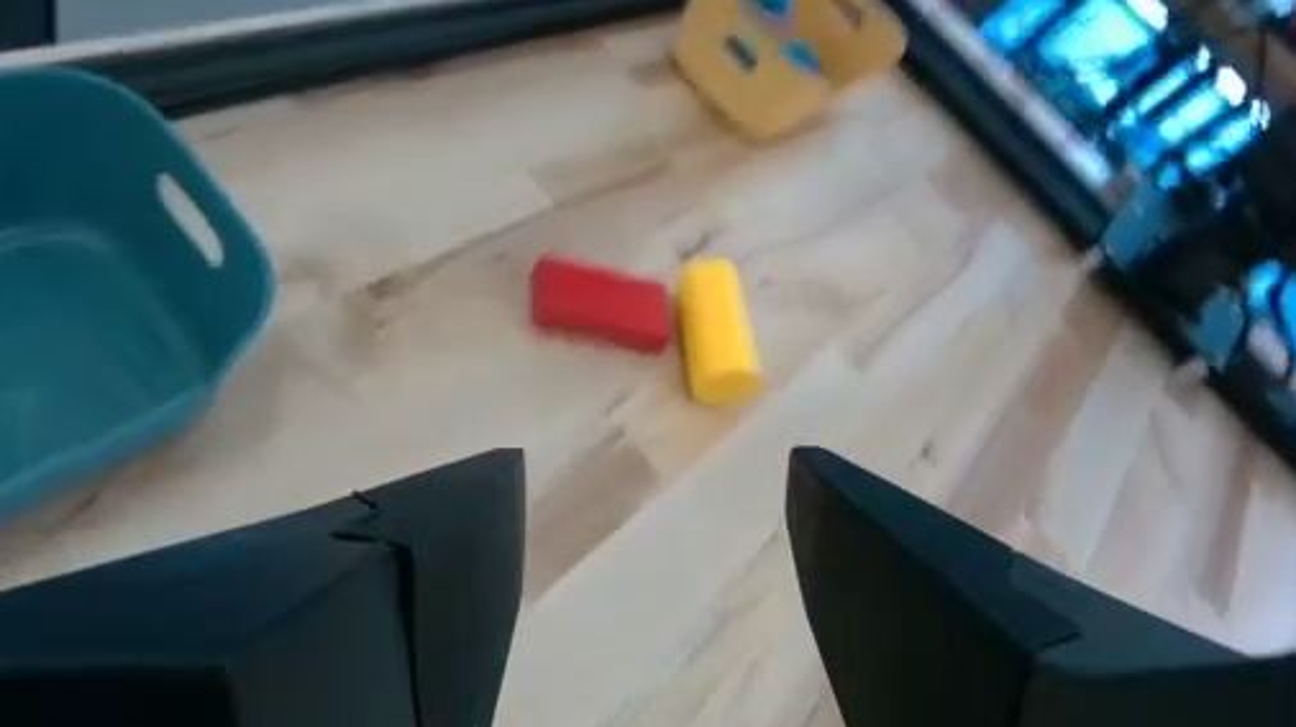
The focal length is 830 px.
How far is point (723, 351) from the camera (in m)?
0.351
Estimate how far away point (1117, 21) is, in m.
2.678
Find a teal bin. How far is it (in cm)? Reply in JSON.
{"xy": [14, 270], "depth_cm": 25.5}
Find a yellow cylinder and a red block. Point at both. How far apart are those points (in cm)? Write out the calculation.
Yellow cylinder: at (718, 336), depth ≈ 35.6 cm
Red block: at (605, 305), depth ≈ 34.9 cm
Difference in the image plane ≈ 5.0 cm
Depth difference = 35.6 - 34.9 = 0.7 cm
Distance = sqrt(difference in the image plane^2 + depth difference^2) = sqrt(5.0^2 + 0.7^2) = 5.0 cm
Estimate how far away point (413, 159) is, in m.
0.363
